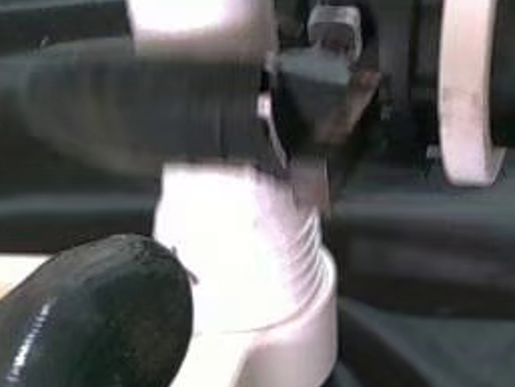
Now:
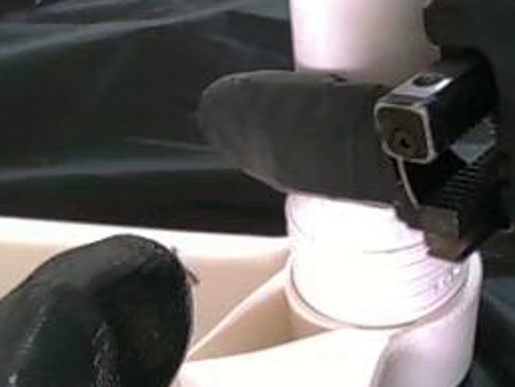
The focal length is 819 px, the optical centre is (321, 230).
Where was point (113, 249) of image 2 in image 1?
on the gripper
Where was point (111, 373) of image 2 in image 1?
on the gripper
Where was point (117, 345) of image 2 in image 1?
on the gripper
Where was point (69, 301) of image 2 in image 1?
on the gripper
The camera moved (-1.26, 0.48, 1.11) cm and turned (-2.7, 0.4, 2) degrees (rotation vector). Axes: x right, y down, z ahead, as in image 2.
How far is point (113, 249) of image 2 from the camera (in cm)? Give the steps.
In image 1: it moves with the camera, so can't triangulate
Depth by eye: about 9.2 cm
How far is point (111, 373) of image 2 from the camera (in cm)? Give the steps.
In image 1: it moves with the camera, so can't triangulate
Depth by eye: about 7.8 cm
